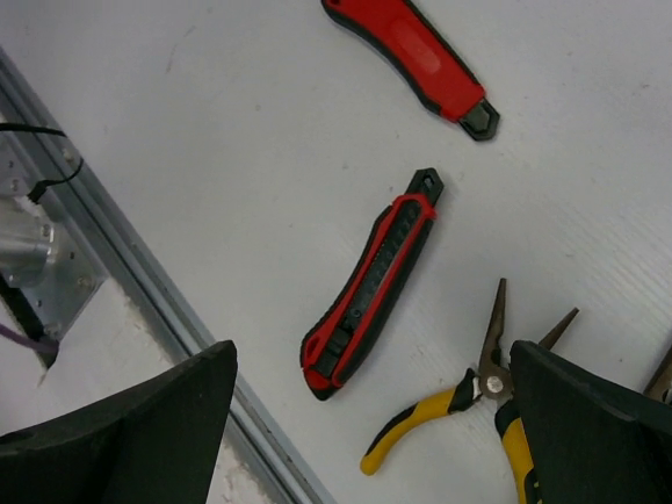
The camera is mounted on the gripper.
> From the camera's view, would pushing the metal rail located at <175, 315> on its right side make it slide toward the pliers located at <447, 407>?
no
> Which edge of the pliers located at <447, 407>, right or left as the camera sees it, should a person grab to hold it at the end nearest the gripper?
left
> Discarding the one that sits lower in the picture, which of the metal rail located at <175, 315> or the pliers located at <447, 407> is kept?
the metal rail
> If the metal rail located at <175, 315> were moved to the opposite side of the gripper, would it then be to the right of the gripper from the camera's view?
yes
